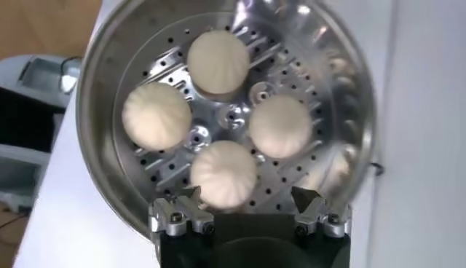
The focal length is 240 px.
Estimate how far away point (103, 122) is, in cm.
26.1
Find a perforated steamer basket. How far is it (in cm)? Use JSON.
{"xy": [308, 65], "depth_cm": 31.8}
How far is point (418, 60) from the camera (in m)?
0.517
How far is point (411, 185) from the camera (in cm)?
48.0
